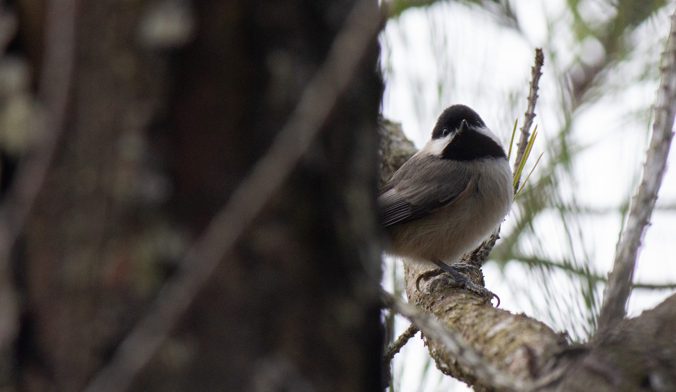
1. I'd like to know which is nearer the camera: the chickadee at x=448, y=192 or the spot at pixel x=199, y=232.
The spot at pixel x=199, y=232.
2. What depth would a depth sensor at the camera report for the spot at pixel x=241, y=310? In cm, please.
Roughly 18.4 centimetres.
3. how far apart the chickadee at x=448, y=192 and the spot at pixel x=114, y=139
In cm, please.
About 19.5 centimetres apart.
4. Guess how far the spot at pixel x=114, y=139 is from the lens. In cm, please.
I'd estimate 18.4 centimetres.
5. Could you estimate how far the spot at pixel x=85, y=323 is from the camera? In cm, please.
18.2 centimetres.
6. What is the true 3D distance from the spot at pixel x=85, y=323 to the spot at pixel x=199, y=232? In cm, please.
Around 2.9 centimetres, point to point.
